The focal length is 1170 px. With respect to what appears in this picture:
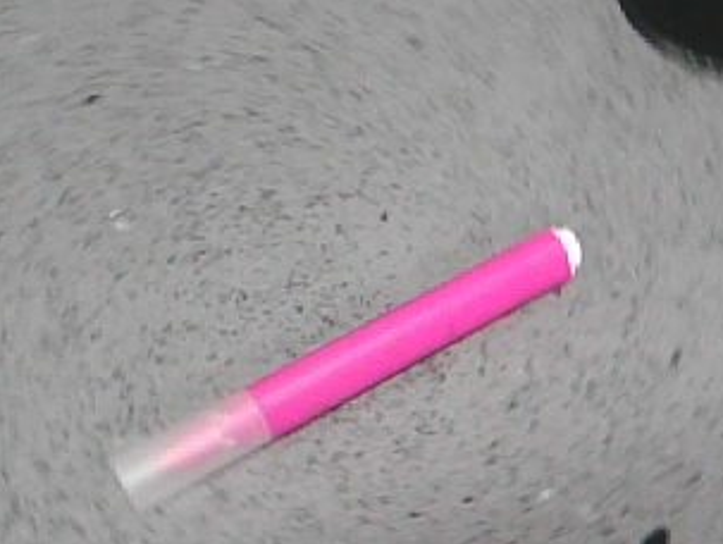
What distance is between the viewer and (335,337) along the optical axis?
308 millimetres

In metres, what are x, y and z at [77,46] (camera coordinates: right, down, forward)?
(-0.085, -0.068, 0.374)

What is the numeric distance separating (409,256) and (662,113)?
9.6cm

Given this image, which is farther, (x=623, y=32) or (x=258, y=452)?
(x=623, y=32)

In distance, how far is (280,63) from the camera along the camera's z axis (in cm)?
37.1

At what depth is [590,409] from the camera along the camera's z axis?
1.007 ft

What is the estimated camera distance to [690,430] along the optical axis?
30.3cm

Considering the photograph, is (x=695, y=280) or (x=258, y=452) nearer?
(x=258, y=452)

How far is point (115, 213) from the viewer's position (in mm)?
341

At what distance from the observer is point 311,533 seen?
29.0 centimetres

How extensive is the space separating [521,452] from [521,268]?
49 millimetres

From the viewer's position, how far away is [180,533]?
0.952 feet

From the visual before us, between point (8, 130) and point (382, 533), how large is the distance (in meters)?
0.163

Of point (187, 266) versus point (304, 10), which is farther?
point (304, 10)

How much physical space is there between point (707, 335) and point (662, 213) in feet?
0.138

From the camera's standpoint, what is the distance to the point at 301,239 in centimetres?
33.7

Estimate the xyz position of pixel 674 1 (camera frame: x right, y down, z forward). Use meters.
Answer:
(0.097, -0.085, 0.361)

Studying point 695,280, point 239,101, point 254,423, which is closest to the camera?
point 254,423

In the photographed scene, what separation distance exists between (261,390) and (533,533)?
76 mm

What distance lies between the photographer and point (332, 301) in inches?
12.83

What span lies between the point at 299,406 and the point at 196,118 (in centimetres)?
10.7

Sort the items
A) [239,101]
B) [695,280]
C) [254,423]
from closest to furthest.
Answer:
1. [254,423]
2. [695,280]
3. [239,101]

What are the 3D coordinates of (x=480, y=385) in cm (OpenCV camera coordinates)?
(3.2, 3.0, 31.1)
